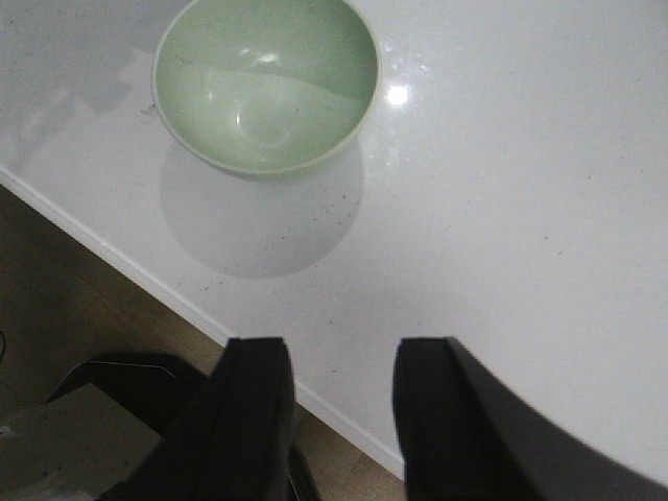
From this vantage point, how far off is the surface at [47, 200], in cm? No need to be exact.
34 centimeters
Quick sanity check: the surface at [68, 219] more than 70 centimeters out from the camera?
nope
Does the surface at [644, 204] fall at a range of less than 20 centimeters from the camera?
nope
Camera-to-surface at [616, 154] range, in cm? No need to be exact.
35 centimeters
distance camera the surface at [576, 115]
Use cm. No need to be exact.
36 centimeters
What's the camera's distance to the surface at [566, 199], in cm? No need to be exact.
34 centimeters
